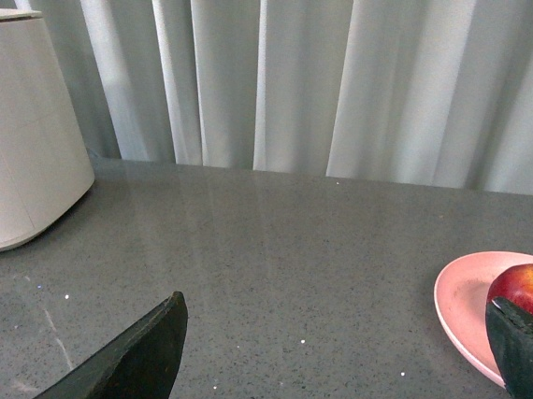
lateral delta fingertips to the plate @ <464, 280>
right: 19.7 cm
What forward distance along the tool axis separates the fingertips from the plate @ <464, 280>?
29.0 cm
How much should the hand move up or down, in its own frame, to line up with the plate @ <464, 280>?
down: 21.6 cm
